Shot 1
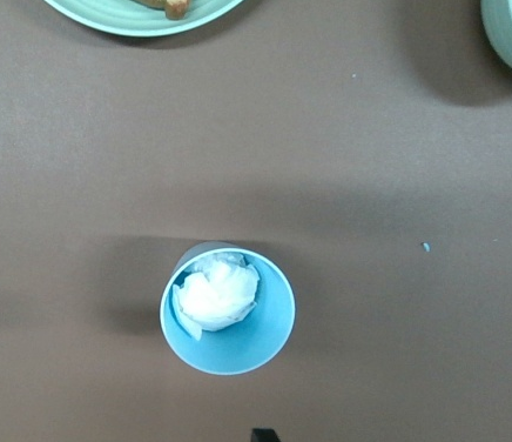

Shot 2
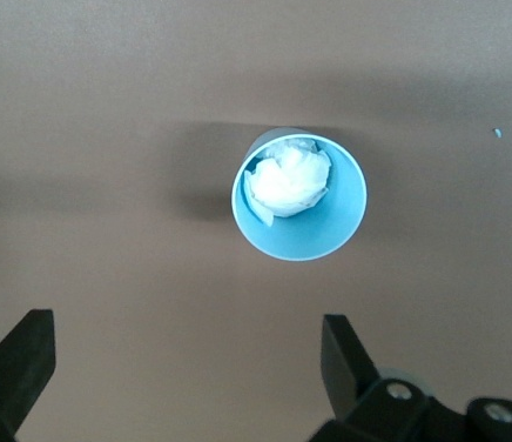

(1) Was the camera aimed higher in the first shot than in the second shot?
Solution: Yes
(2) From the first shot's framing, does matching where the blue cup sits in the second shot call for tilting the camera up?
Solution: No
